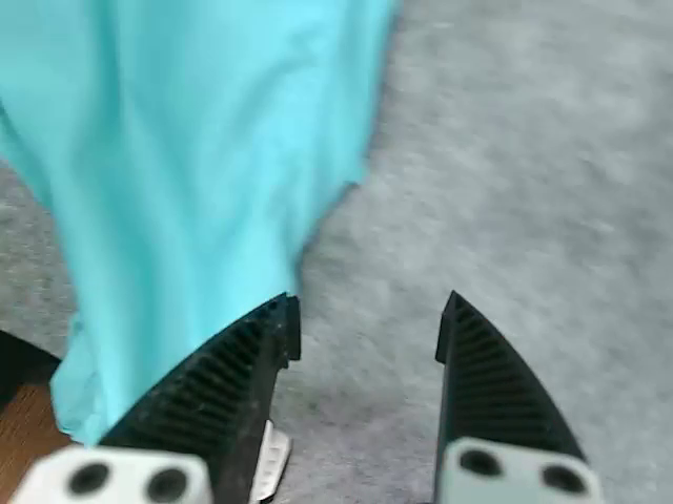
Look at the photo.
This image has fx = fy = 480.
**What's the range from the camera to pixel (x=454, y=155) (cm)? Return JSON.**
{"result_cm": 19.1}

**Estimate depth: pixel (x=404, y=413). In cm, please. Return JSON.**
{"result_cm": 26.7}

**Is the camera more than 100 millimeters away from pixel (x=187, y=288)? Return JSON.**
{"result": true}

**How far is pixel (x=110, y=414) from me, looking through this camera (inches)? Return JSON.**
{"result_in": 9.7}

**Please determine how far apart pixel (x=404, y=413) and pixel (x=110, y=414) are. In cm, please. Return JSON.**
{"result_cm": 15.5}

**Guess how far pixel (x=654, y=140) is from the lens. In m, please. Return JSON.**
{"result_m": 0.183}

